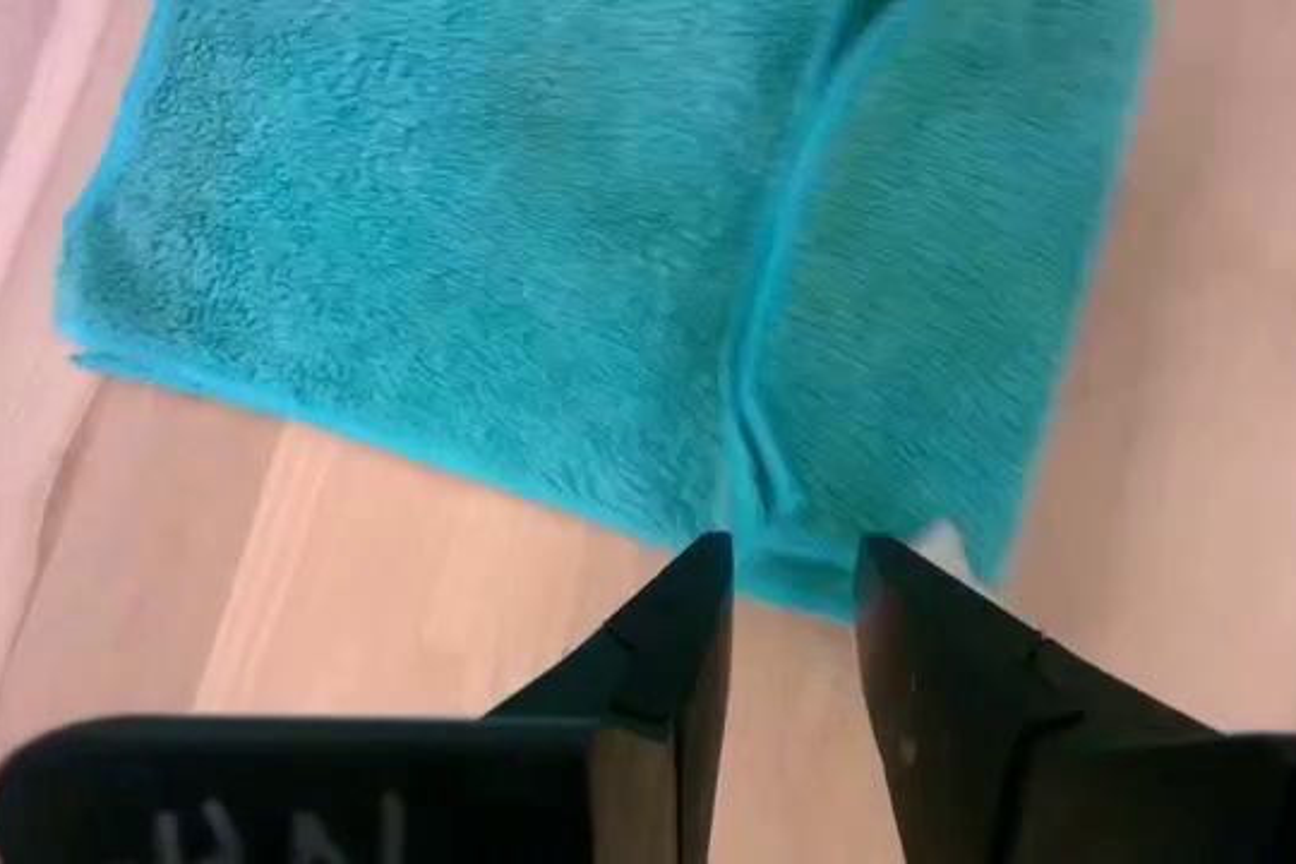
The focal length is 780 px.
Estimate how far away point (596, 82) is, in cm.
18.1
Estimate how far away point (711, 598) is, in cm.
8.2
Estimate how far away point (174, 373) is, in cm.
18.1
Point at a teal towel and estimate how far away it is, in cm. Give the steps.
Pixel: (632, 250)
Edges: (61, 307), (1074, 307)
Size in pixels = 1074 − 61 = 1013 px
Actual size ≈ 23.6 cm
Depth = focal length × actual size ÷ size in pixels = 780 × 23.6 ÷ 1013 = 18.2 cm
